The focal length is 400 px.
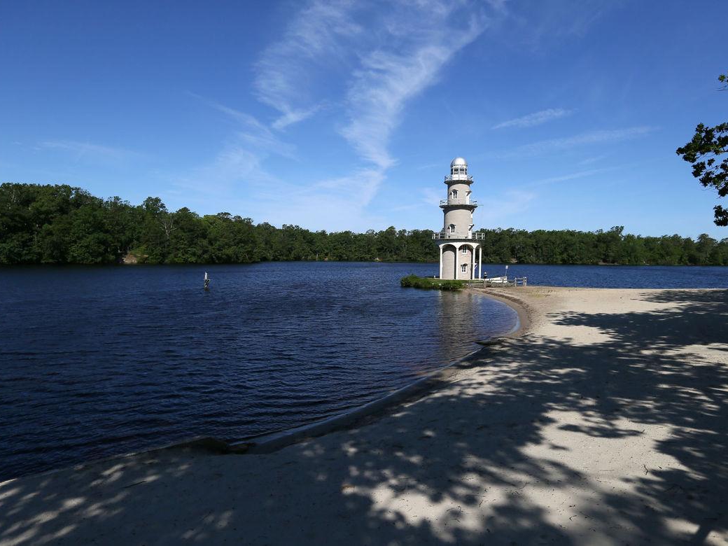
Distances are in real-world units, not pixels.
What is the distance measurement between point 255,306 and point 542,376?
1104 inches

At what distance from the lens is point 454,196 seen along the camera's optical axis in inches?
1833

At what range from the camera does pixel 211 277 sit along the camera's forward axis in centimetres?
7139

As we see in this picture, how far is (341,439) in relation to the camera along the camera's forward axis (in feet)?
27.0

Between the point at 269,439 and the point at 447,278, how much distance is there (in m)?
42.3

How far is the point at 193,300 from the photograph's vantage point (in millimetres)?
38576

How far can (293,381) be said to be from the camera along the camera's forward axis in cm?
1413

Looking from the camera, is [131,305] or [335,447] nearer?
[335,447]

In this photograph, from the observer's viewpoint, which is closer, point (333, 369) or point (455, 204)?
point (333, 369)

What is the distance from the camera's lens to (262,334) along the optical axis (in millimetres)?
22560

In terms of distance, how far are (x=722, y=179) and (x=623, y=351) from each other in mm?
8560

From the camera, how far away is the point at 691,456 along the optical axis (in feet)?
20.4

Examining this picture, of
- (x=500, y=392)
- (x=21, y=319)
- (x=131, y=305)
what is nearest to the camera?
(x=500, y=392)

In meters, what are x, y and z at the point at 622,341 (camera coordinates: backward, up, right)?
(-14.64, -2.60, 9.71)

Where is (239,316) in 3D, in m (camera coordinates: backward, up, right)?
(-29.25, -3.18, -8.95)

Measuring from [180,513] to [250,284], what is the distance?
53735mm

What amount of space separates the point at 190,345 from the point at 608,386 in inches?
702

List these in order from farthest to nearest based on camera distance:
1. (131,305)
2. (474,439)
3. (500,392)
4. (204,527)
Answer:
(131,305)
(500,392)
(474,439)
(204,527)

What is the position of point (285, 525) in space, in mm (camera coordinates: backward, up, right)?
(-5284, -3316, -1027)

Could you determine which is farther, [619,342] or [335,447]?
[619,342]

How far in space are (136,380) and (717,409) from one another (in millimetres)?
16732

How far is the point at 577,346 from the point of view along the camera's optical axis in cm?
1426

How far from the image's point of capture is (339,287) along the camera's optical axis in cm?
5475
